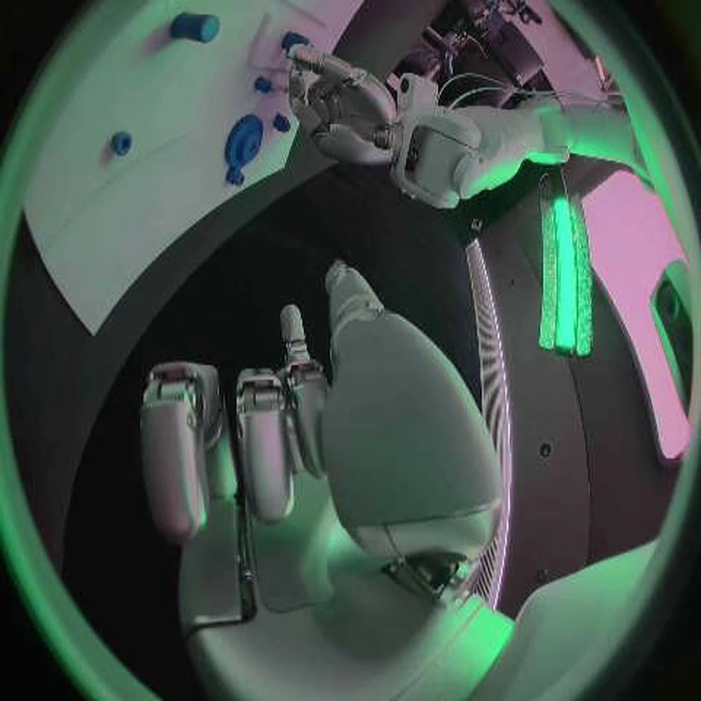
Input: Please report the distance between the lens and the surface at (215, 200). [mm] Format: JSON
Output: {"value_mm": 212}
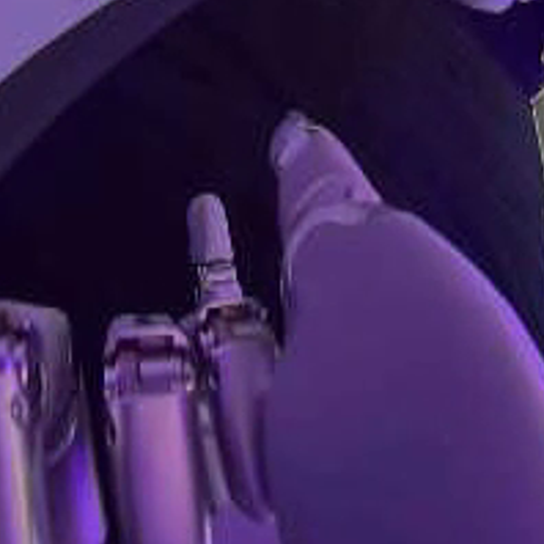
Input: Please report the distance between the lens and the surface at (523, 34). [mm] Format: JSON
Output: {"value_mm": 2163}
